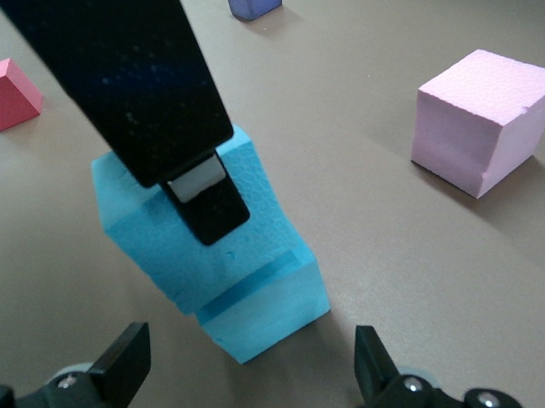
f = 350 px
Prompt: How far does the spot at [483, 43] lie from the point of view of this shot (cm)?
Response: I'd estimate 35.6 centimeters.

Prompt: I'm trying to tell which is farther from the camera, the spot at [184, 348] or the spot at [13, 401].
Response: I think the spot at [184, 348].

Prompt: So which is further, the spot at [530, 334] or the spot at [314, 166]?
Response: The more distant is the spot at [314, 166].

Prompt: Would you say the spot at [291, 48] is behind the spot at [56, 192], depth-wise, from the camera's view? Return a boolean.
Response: True

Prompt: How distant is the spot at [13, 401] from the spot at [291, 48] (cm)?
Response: Just about 43.7 centimeters.

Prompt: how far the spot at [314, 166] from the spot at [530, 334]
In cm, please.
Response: Close to 18.5 centimeters.

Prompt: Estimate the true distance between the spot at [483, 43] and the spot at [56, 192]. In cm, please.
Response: They're about 46.9 centimeters apart.

